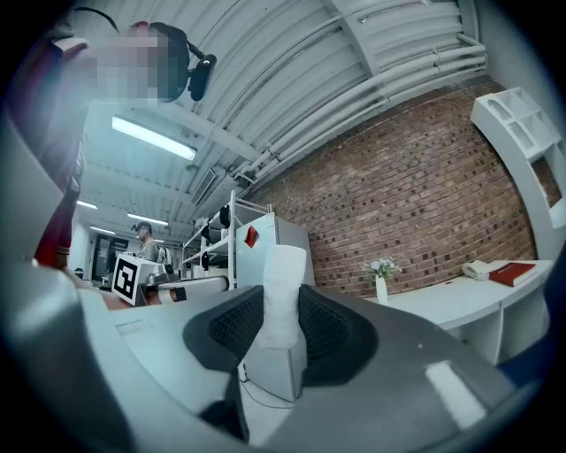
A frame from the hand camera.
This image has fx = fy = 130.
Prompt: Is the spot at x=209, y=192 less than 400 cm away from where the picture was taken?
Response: yes

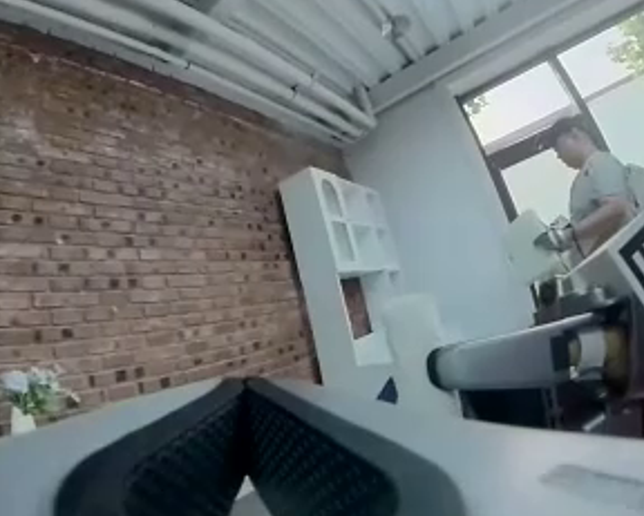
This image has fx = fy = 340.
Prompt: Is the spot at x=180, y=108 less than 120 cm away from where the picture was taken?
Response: no

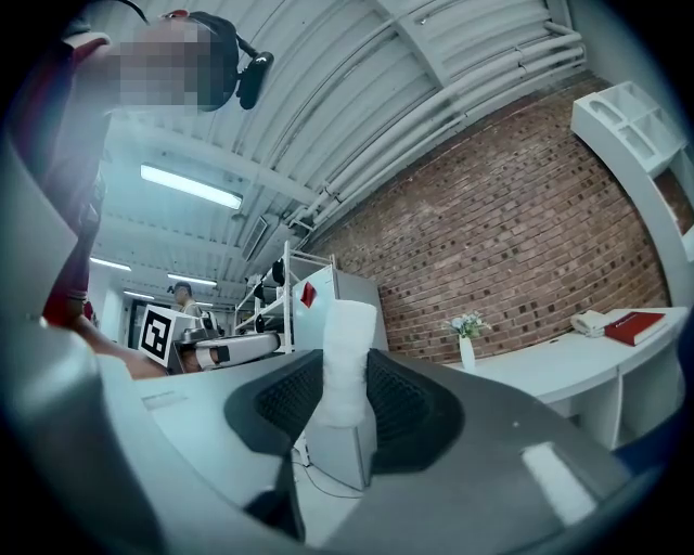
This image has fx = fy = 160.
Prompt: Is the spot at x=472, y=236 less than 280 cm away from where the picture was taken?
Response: yes

